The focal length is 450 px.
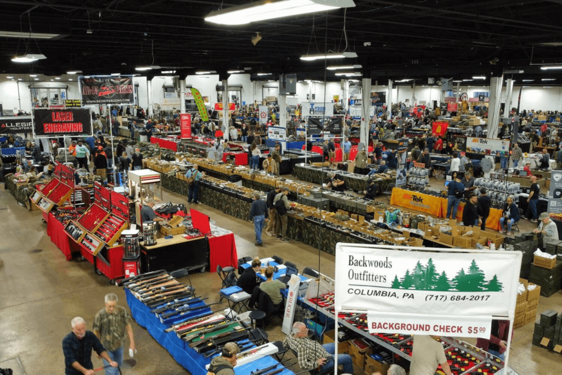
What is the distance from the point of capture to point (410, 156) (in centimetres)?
1789

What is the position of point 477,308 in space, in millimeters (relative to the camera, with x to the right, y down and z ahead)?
(1656, 1021, 3816)

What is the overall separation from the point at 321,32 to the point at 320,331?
928 centimetres

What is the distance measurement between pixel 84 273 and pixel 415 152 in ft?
43.8

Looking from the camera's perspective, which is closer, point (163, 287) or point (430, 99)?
point (163, 287)

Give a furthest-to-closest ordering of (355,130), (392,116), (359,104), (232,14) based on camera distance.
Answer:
(392,116) > (355,130) > (359,104) > (232,14)

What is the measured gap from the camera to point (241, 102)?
50.4 meters

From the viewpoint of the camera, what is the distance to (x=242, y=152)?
22312 mm

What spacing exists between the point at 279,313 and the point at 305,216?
13.1 feet

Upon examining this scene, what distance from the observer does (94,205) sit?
10.6m

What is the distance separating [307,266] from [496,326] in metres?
4.25

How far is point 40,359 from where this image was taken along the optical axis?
6.58 meters

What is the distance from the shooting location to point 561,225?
436 inches

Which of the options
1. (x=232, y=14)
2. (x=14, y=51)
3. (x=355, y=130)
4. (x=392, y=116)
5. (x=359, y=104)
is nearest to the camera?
(x=232, y=14)

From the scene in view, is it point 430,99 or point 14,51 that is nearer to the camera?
point 14,51

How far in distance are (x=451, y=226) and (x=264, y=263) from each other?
4.84m

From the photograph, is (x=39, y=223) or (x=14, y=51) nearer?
(x=39, y=223)

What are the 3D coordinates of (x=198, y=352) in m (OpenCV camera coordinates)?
(-1.04, 2.08, 5.73)

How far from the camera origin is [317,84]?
5453 cm

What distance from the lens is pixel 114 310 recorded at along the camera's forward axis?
5.47m

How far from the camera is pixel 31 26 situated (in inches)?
362

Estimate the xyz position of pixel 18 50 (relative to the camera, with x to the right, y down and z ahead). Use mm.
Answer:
(-10716, -5599, 18500)

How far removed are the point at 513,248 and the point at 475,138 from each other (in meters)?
8.90
